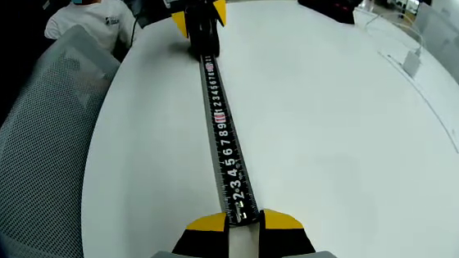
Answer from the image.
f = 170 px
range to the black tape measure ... 13.1 centimetres
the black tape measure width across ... 2.4 centimetres
